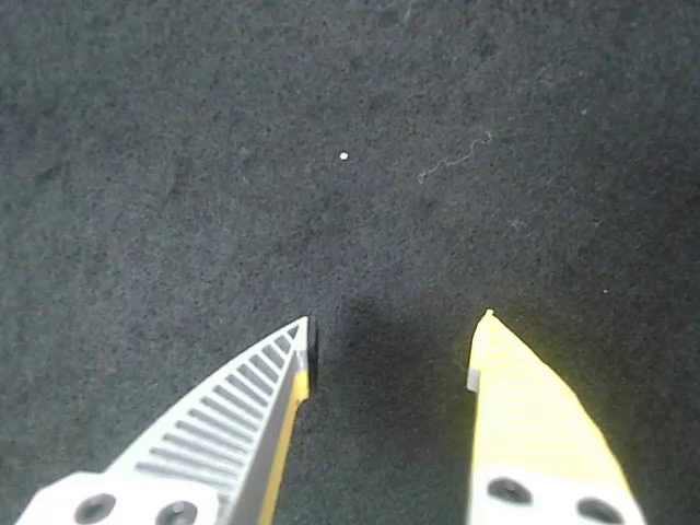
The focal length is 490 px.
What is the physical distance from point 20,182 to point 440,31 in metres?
0.123

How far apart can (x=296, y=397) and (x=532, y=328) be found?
0.218ft

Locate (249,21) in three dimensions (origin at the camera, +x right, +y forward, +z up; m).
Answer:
(-0.027, 0.133, 0.064)

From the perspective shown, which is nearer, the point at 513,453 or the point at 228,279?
the point at 513,453

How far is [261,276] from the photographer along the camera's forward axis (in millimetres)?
137

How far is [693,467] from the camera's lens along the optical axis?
0.134 m

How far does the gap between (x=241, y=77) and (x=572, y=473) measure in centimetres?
11.9

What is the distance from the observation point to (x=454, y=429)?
135 millimetres

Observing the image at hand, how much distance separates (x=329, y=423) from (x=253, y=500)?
0.058 metres

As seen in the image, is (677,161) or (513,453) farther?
(677,161)

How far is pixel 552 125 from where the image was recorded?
0.131 metres

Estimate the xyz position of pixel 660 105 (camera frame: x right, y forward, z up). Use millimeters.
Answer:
(81, 129, 41)

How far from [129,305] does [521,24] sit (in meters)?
0.130

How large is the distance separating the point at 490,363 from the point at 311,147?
0.072 meters

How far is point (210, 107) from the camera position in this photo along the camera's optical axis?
0.135 meters

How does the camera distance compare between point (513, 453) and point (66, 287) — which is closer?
point (513, 453)

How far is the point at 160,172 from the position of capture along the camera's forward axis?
5.39 inches

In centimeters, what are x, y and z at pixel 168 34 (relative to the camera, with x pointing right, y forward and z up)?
(-4.9, 13.5, 6.1)

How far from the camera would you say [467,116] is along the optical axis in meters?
0.131

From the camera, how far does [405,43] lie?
13.1 centimetres

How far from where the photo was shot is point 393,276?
5.31 inches
